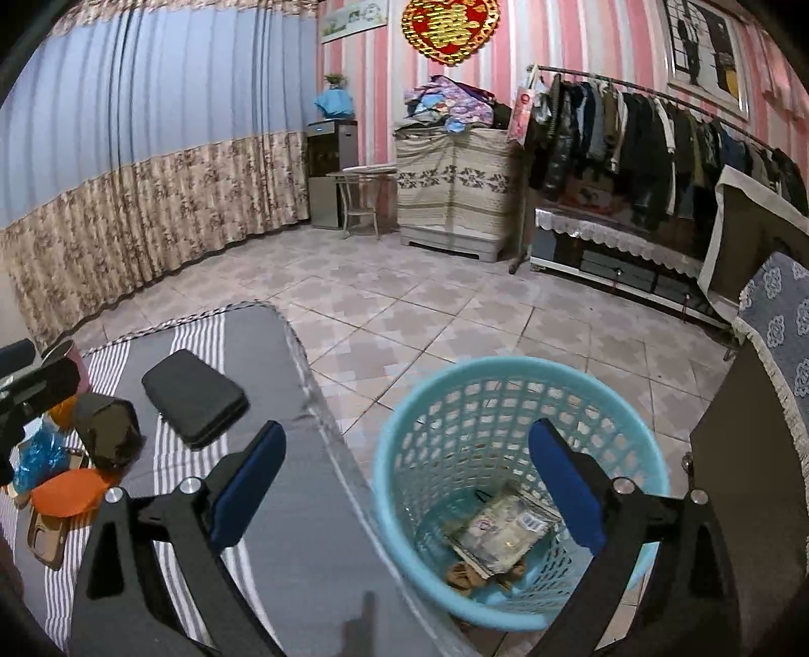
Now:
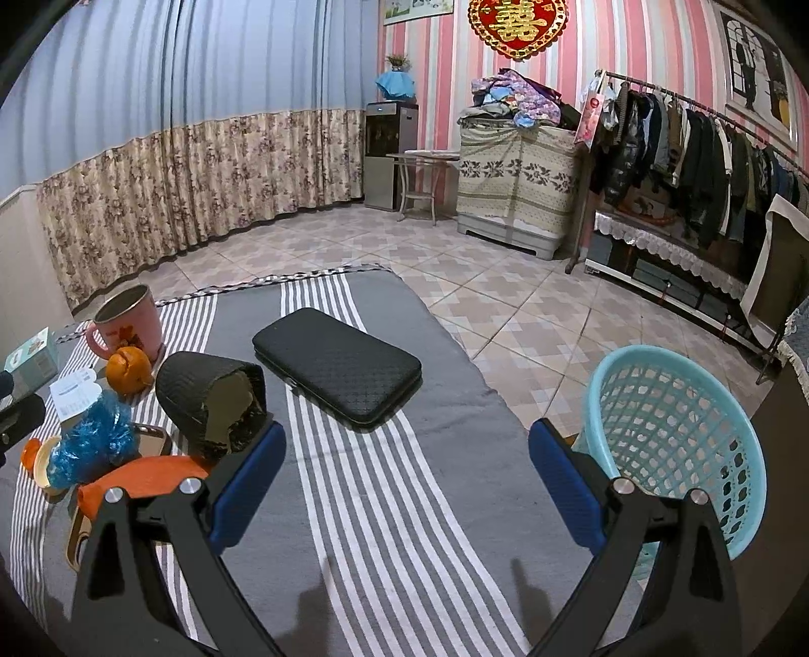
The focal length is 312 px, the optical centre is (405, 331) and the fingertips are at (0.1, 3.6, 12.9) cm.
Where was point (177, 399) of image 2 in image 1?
[79, 427]
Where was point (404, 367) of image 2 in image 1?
[229, 398]
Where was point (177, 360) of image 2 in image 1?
[82, 399]
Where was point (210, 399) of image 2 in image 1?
[95, 426]
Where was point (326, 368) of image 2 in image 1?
[179, 400]
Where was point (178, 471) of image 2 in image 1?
[88, 479]
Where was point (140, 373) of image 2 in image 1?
[70, 408]
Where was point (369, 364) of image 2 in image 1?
[207, 396]
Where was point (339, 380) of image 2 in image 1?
[184, 410]
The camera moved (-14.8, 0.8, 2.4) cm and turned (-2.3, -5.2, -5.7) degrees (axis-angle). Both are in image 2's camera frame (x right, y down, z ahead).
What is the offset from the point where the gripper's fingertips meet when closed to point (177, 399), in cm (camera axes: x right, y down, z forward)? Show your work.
In image 1: (79, 427)
Lens distortion: too large to triangulate
Depth: about 16.3 cm
Right of the camera: about -15.1 cm
Down from the camera: about 4.5 cm
From the fingertips = (right, down, depth) - fingertips = (-15.1, 4.5, 16.3) - (0.1, 3.6, 12.9) = (-15.2, 0.9, 3.4) cm
Between the fingers? no
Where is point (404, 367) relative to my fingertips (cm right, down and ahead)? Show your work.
In image 1: (229, 398)
Lens distortion: too large to triangulate
Depth: about 25.2 cm
Right of the camera = (x - centre x) * depth / focal length = (404 - 405) * 25.2 / 312 = -0.1 cm
Down from the camera = (y - centre y) * depth / focal length = (367 - 331) * 25.2 / 312 = 2.9 cm
From the fingertips = (right, down, depth) - fingertips = (-0.1, 2.9, 25.2) - (0.1, 3.6, 12.9) = (-0.2, -0.7, 12.3) cm
Between the fingers? no
